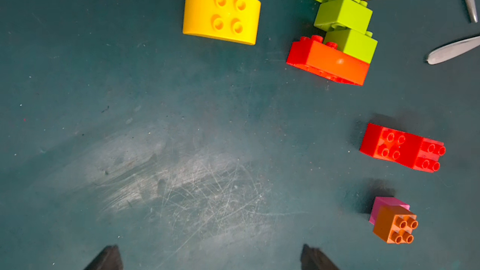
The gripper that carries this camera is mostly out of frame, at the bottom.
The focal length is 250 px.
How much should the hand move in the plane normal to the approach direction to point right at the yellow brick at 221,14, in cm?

right by 0.6 cm, then up by 6.7 cm

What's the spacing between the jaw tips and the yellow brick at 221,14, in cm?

roughly 16.0 cm

